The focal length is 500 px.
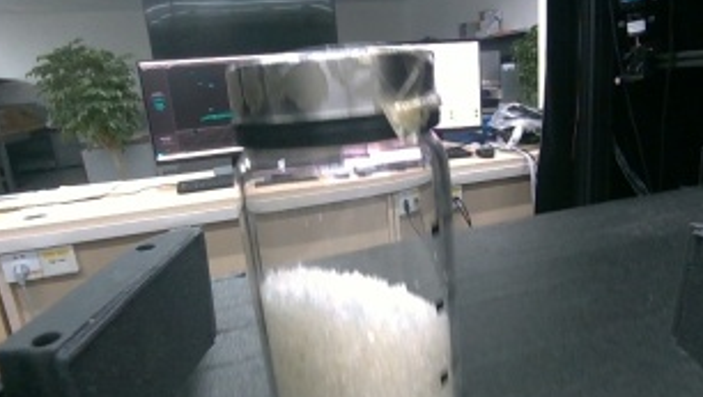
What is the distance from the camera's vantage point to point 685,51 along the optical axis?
1.06 m

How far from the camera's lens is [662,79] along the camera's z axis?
1.12 m

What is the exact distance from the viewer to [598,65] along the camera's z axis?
116.1 centimetres

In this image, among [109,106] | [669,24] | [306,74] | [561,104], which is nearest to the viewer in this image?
[306,74]

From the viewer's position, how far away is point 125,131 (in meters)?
3.52

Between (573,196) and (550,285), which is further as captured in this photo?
(573,196)

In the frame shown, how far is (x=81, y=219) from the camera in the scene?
1.38 metres

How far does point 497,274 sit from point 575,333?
7.3 cm

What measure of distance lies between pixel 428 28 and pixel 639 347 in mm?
5236

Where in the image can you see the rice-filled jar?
(345,265)

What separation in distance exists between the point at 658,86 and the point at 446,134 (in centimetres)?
98.7

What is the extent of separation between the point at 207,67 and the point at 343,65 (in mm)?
1710

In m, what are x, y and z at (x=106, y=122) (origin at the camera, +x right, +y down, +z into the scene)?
(-1.602, -0.499, 3.475)

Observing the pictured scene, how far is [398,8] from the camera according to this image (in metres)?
4.93

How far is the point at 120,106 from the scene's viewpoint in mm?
3482

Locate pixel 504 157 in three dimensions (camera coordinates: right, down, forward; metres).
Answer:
(0.568, -0.153, 1.811)

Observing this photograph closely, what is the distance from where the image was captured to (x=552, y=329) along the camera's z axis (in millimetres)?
206

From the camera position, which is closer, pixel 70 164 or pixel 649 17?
pixel 649 17
